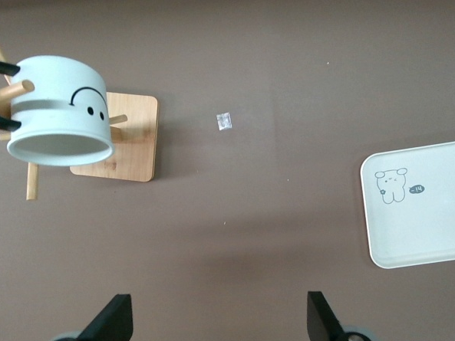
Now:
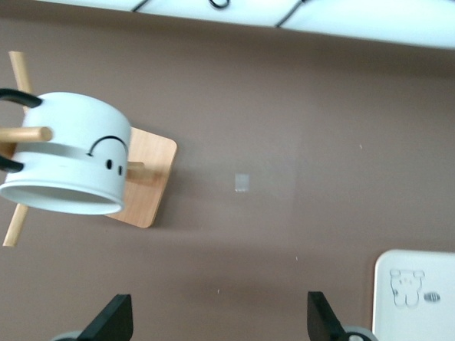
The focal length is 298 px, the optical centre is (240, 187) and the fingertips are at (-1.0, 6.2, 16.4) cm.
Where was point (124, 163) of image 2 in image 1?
[104, 110]
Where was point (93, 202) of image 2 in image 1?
[88, 153]
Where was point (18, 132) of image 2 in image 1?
[6, 91]
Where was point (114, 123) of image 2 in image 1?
[86, 76]
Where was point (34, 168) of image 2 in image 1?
[30, 122]
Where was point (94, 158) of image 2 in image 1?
[76, 106]
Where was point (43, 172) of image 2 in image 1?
[37, 124]
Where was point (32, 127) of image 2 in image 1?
[15, 84]
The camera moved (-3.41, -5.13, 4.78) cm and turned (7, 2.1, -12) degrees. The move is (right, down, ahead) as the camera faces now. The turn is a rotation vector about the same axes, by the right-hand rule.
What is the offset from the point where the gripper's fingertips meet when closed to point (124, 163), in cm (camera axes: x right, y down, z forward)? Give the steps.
In image 1: (104, 110)
Lens distortion: small
Corrected for the turn = (104, 110) rotated by (-7, -2.1, 12) degrees = (110, 120)
Parallax in y = 120 - 163 = -43 px
Pixels from centre = 120 - 187 = -67 px
Depth = (focal length * move down - pixels from centre * move ahead) / parallax = (298 * (-5.13) - (-67) * 4.78) / (-43) = (-1528.74 - (-320.26)) / (-43) = -1208.48 / (-43) = 28.1 cm
Right of the camera = (x - centre x) * depth / focal length = (124 - 240) * 28.1 / 298 = -10.9 cm
Down from the camera = (y - centre y) * depth / focal length = (163 - 187) * 28.1 / 298 = -2.3 cm
From the fingertips = (right, down, depth) - fingertips = (-10.9, -2.3, 28.1) - (-1.0, 6.2, 16.4) = (-9.9, -8.5, 11.7) cm
If I closed now, would that point be between the fingertips? no
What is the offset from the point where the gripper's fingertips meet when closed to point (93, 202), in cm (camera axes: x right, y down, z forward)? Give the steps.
In image 1: (88, 153)
Lens distortion: small
Corrected for the turn = (88, 153) rotated by (-7, -2.1, 12) degrees = (83, 157)
Parallax in y = 157 - 202 = -45 px
Pixels from centre = 157 - 187 = -30 px
Depth = (focal length * move down - pixels from centre * move ahead) / parallax = (298 * (-5.13) - (-30) * 4.78) / (-45) = (-1528.74 - (-143.4)) / (-45) = -1385.34 / (-45) = 30.8 cm
Right of the camera: about -15.4 cm
Down from the camera: about 1.6 cm
From the fingertips = (right, down, depth) - fingertips = (-15.4, 1.6, 30.8) - (-1.0, 6.2, 16.4) = (-14.4, -4.6, 14.4) cm
If I closed now, would that point be between the fingertips? no
